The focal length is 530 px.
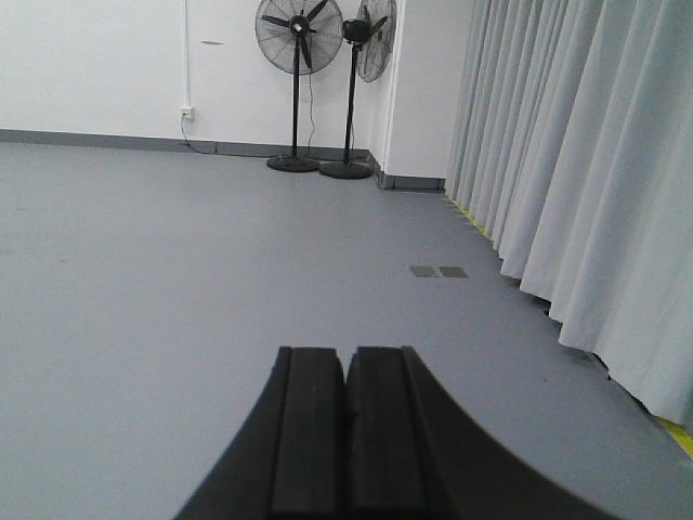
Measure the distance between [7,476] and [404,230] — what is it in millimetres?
2058

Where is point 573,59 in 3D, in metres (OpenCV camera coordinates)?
(0.807, -0.661, 1.942)

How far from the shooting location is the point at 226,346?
1.73 m

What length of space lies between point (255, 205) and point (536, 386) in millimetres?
1898

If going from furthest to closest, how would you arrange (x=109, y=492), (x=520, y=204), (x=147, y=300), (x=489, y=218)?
(x=489, y=218)
(x=520, y=204)
(x=147, y=300)
(x=109, y=492)

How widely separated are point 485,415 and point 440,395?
1519 mm

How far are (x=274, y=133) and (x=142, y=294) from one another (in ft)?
7.66

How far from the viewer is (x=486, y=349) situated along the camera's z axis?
1.84 meters

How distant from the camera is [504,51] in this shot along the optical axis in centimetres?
267.3

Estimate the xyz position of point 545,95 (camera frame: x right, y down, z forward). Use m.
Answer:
(0.781, -0.584, 2.142)

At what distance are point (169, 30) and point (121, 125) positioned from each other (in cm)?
77.5

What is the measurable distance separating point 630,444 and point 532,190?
1.03m

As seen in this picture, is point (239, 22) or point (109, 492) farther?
point (239, 22)

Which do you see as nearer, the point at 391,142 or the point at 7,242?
the point at 7,242

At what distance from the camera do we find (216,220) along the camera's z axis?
278.8cm

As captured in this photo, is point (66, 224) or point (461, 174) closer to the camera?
point (66, 224)

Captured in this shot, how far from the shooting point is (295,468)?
8.8 cm

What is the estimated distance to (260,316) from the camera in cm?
191.3

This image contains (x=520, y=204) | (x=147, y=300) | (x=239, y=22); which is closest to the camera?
(x=147, y=300)

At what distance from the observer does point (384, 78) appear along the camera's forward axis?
142.85 inches

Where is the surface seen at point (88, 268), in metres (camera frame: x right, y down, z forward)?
(-1.049, 0.102, 2.171)

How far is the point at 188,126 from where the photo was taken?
403.4 centimetres

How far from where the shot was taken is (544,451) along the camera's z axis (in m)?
1.41
